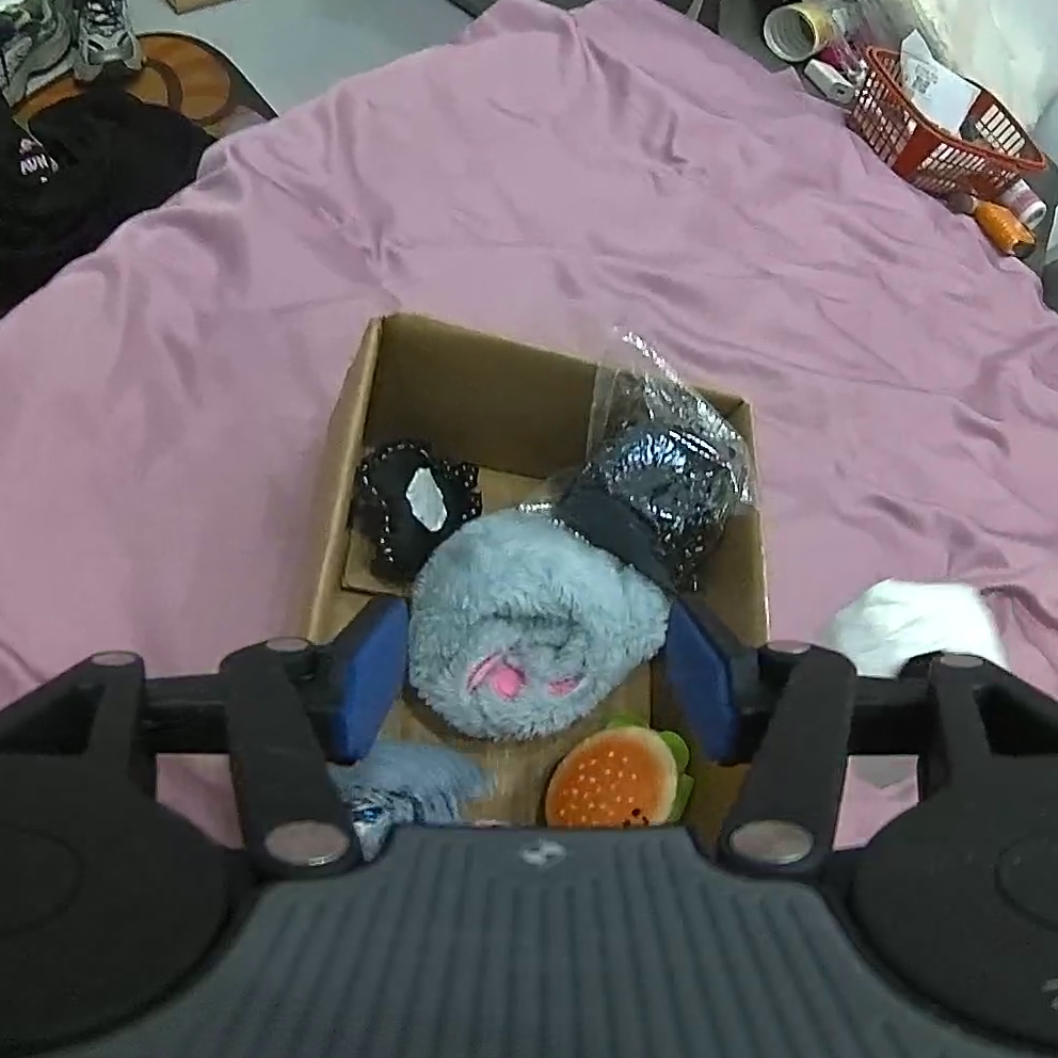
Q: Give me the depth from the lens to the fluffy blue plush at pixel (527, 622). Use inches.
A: 10.9 inches.
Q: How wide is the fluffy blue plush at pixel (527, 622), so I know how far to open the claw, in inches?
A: 3.3 inches.
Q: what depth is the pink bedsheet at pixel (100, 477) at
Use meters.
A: 0.302 meters.
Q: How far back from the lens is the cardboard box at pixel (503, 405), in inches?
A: 12.7 inches.
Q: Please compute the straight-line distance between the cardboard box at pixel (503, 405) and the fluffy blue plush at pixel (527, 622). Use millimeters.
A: 91 millimeters.
